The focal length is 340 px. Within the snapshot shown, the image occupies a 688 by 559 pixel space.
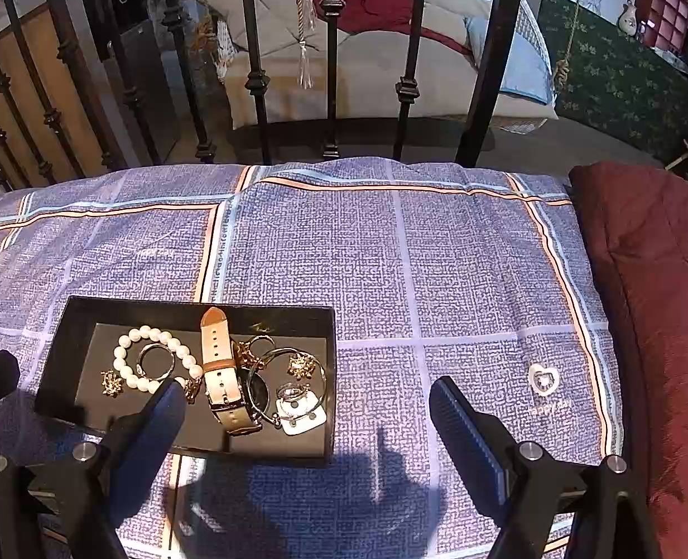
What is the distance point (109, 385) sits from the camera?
7.77 inches

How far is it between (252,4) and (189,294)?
1.317 ft

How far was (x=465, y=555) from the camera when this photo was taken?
0.504ft

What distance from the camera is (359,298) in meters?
0.260

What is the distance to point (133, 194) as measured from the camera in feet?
1.035

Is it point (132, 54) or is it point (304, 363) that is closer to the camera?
point (304, 363)

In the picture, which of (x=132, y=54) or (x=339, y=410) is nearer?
(x=339, y=410)

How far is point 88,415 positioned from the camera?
0.185 m

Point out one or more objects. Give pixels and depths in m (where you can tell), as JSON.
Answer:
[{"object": "watch", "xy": [225, 377], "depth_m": 0.163}, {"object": "bangle", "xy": [322, 380]}, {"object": "black tray", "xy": [318, 316], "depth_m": 0.215}, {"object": "purple plaid bedspread", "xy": [418, 271], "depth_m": 0.274}, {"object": "iron railing", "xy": [332, 64], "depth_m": 0.422}, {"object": "thin ring", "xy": [155, 363]}]

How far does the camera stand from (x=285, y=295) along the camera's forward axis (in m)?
0.258

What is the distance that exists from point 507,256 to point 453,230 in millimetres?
55

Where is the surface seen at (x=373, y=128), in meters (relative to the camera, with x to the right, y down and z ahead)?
(0.120, -0.569, 1.210)

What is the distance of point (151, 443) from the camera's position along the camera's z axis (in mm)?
73

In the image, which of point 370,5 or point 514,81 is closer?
point 514,81

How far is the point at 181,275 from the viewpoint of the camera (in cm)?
26.1

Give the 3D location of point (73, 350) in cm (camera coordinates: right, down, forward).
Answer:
(-20.2, 5.3, 19.6)

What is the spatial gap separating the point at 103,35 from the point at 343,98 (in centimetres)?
74.9

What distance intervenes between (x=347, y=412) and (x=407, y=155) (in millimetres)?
1164
